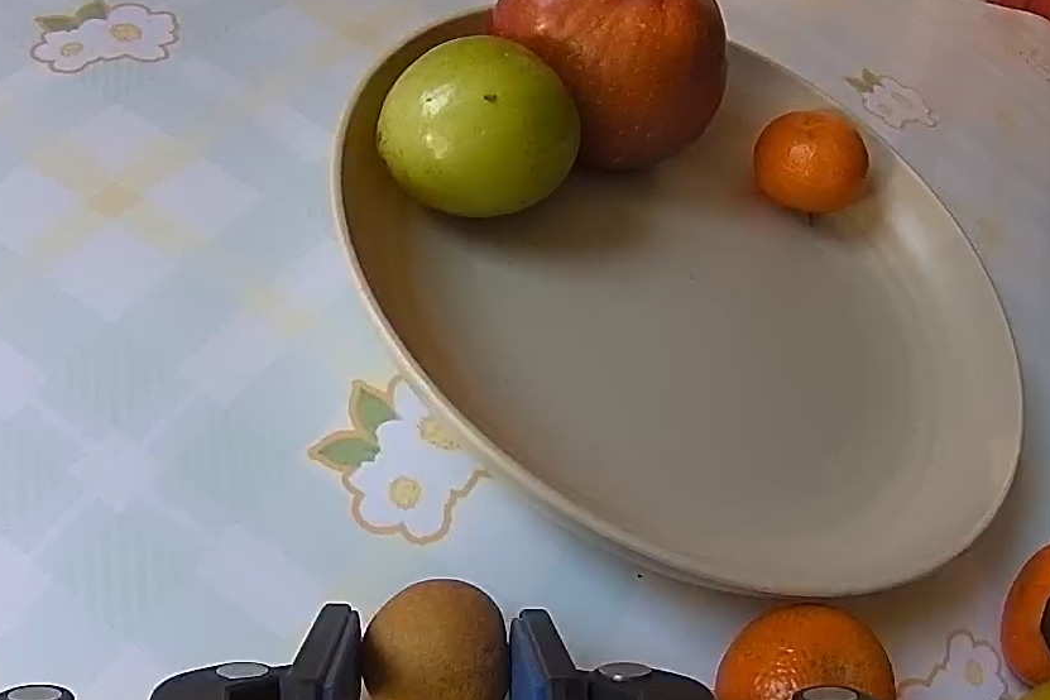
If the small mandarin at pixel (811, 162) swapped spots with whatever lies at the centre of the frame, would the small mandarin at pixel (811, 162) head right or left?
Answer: Left
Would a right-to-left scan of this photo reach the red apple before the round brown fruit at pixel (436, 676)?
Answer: Yes
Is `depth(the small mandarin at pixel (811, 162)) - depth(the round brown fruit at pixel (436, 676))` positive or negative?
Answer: Positive
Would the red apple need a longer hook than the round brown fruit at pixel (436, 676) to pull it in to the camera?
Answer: Yes
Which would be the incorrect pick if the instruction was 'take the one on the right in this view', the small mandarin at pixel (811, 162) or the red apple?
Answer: The red apple
